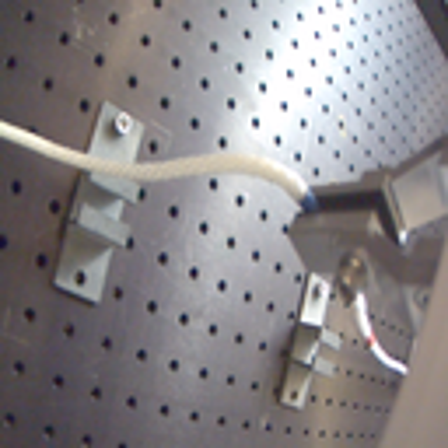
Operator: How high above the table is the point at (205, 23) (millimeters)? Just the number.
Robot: 0
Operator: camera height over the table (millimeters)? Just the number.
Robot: 215
